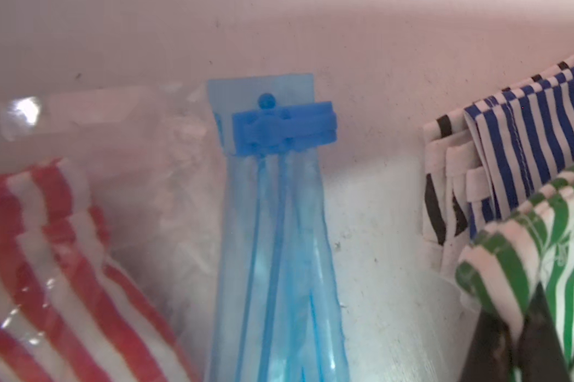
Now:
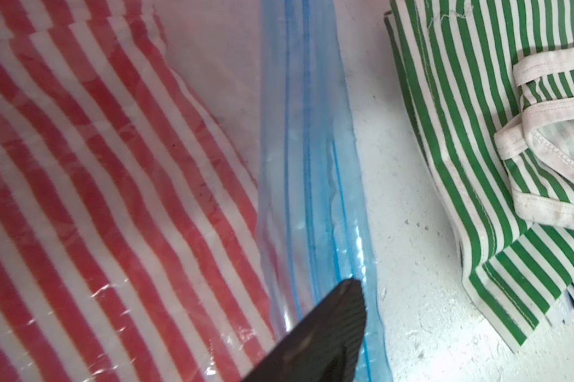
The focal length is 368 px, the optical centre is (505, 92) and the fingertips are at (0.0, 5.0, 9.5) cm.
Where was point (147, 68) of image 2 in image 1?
[68, 296]
